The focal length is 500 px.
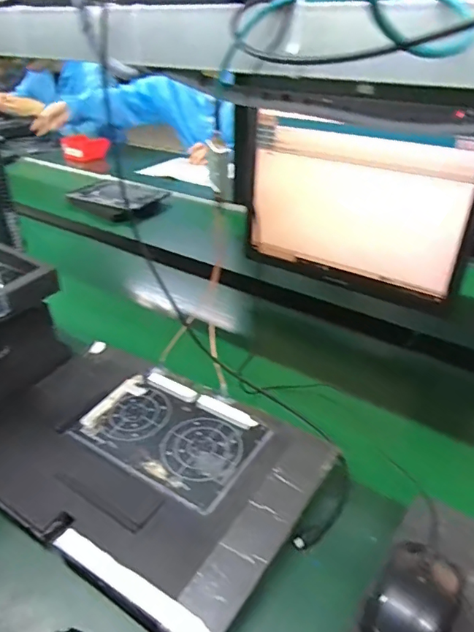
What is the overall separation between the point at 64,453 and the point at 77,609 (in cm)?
16.8

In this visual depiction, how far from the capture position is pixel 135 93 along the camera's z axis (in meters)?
1.739

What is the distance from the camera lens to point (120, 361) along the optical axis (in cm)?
68.5

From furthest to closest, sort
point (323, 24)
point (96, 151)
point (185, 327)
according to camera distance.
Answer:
point (96, 151) → point (185, 327) → point (323, 24)

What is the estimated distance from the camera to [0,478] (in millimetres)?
522

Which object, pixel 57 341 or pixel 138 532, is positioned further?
pixel 57 341

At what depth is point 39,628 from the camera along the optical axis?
0.426m

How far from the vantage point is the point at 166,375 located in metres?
0.666

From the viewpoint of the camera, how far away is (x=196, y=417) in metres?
0.598

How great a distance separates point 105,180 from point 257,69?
99.7 cm

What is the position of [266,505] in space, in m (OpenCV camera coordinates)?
(0.029, 0.191, 0.504)

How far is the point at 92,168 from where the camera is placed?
173.2 cm

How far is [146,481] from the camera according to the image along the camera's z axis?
520 mm

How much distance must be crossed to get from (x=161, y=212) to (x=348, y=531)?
990 millimetres

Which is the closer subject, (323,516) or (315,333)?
(323,516)

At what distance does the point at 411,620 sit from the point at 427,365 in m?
0.468

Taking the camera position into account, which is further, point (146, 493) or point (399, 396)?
point (399, 396)

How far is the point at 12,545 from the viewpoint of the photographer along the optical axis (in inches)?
19.04

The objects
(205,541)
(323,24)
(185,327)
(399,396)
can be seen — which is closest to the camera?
(323,24)

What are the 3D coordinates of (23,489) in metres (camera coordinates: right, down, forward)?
(-0.226, 0.184, 0.514)

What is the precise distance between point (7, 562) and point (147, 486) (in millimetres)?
151

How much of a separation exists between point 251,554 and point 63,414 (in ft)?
0.928

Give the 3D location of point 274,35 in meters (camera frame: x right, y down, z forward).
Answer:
(0.029, -0.219, 0.397)
